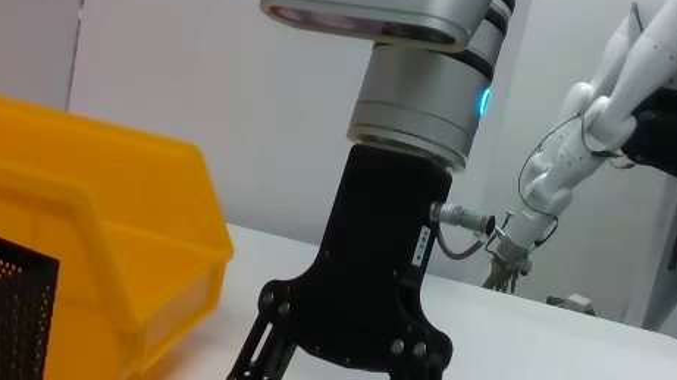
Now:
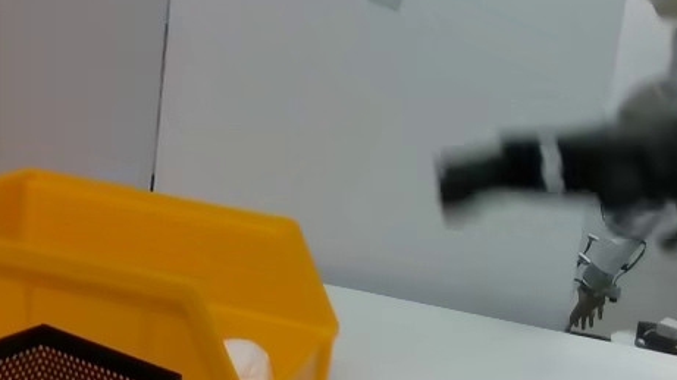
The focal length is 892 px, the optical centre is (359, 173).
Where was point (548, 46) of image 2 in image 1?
hidden
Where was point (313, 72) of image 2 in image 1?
[234, 14]
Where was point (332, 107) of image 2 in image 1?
[251, 51]
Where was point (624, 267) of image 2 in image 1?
[537, 242]
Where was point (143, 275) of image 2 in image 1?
[34, 175]
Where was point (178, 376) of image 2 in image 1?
[54, 262]
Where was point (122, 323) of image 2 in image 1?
[11, 222]
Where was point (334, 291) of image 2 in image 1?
[241, 230]
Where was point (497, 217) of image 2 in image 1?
hidden
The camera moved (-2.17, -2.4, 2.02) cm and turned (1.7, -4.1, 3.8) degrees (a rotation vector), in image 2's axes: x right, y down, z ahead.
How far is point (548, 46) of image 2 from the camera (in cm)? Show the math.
Match in image 1: hidden, so can't triangulate
Depth by eye ≈ 77.6 cm
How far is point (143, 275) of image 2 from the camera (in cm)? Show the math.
Match in image 1: (34, 175)
Lens distortion: small
Corrected for the turn = (34, 175) rotated by (-1.7, 4.1, -3.8) degrees = (106, 220)
Disparity in y = 220 - 275 = -55 px
Pixels from centre = 220 - 173 = 47 px
Depth = (focal length × move down - pixels from centre × move ahead) / disparity = (892 × (-2.4) - 47 × 2.02) / (-55) = (-2140.8 - 94.94) / (-55) = -2235.74 / (-55) = 40.6 cm
